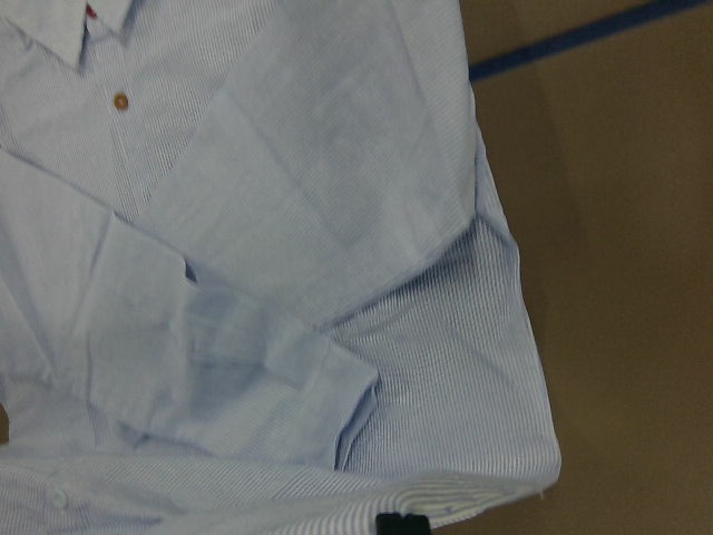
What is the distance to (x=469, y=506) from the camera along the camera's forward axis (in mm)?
184

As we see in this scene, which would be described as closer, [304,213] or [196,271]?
[304,213]

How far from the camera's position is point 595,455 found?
1.052ft

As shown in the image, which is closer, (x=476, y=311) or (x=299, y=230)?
(x=476, y=311)

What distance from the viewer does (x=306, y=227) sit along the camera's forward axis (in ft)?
0.989

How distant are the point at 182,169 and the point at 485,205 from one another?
190 mm

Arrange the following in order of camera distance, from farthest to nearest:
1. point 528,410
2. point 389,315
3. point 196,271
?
1. point 196,271
2. point 389,315
3. point 528,410

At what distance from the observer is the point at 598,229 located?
0.298 meters

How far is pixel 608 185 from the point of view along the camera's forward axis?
292 mm

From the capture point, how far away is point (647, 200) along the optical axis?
11.27 inches

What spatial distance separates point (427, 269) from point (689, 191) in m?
0.148

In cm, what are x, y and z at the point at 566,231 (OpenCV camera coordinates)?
(12.3, -2.0, 30.4)

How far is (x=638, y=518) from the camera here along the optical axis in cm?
31.8

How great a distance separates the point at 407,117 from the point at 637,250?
15.1 centimetres

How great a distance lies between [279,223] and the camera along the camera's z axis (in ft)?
1.007

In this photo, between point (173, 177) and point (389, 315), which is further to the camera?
point (173, 177)

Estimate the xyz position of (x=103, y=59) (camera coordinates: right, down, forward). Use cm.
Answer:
(-18.7, -15.1, 37.7)

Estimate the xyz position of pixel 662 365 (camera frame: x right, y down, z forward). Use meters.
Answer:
(0.177, 0.058, 0.299)

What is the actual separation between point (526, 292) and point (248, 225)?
0.574ft

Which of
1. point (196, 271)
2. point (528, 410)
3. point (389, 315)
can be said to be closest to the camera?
point (528, 410)

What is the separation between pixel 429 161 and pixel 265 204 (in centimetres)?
10.1

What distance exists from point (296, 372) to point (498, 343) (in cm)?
11.6

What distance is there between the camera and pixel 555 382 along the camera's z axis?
1.055 feet
